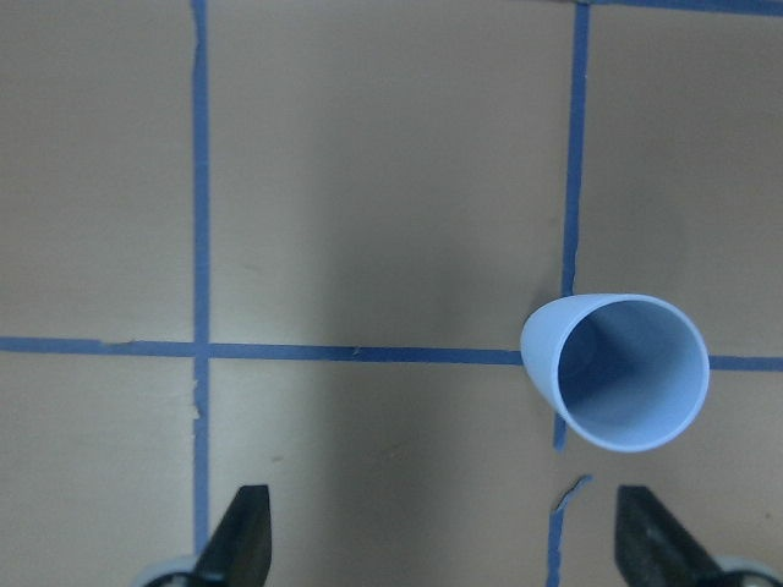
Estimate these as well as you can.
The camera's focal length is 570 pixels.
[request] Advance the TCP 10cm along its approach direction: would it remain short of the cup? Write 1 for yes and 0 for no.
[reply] 1
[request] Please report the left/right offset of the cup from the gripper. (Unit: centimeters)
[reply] Right by 12.8cm.
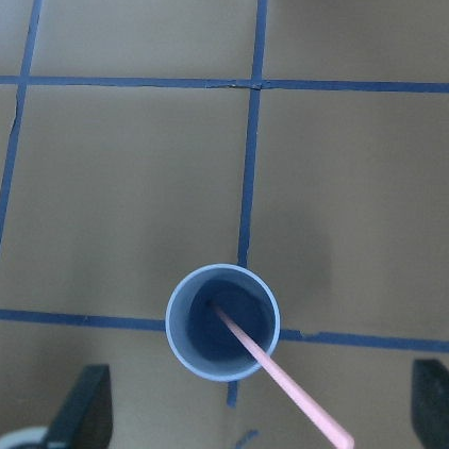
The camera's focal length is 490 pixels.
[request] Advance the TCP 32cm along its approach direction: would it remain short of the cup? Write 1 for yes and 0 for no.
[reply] 0
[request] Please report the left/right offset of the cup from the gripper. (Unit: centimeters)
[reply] Left by 2.8cm.
